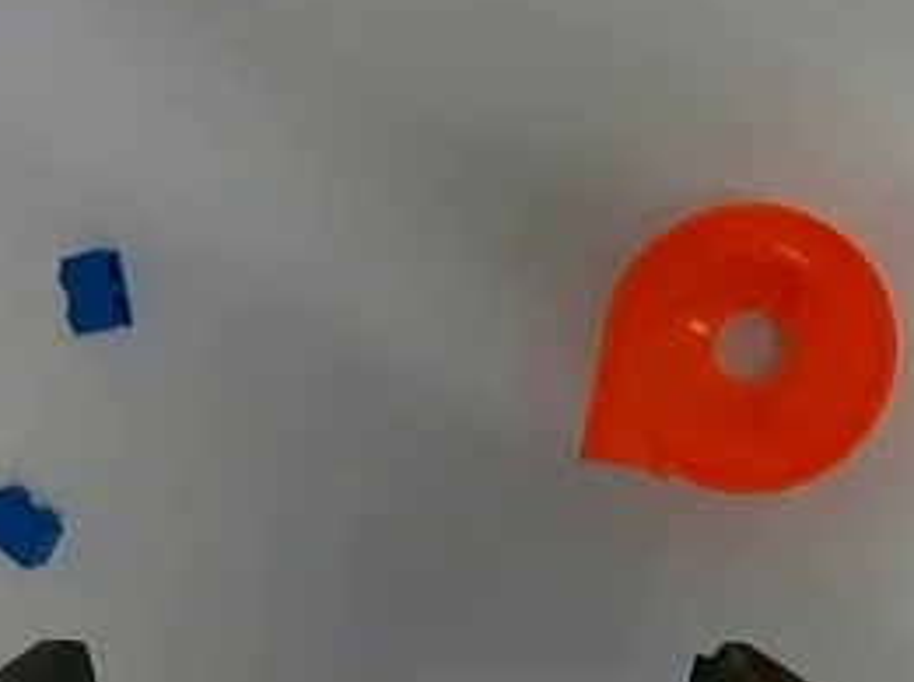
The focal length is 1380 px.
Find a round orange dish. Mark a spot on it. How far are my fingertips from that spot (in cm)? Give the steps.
Where the fingertips would meet: at (388, 675), depth ≈ 14.9 cm
Round orange dish: at (681, 414), depth ≈ 23.5 cm
Forward = object depth − fingertip depth = 23.5 − 14.9 = 8.6 cm
Right of the fingertips ≈ 4.8 cm
Down from the fingertips ≈ -3.2 cm
Total distance = √(forward² + right² + down²) = √(8.6² + 4.8² + (-3.2)²) = 10.4 cm
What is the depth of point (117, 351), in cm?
27.8
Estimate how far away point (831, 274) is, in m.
0.221
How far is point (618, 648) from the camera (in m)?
0.254
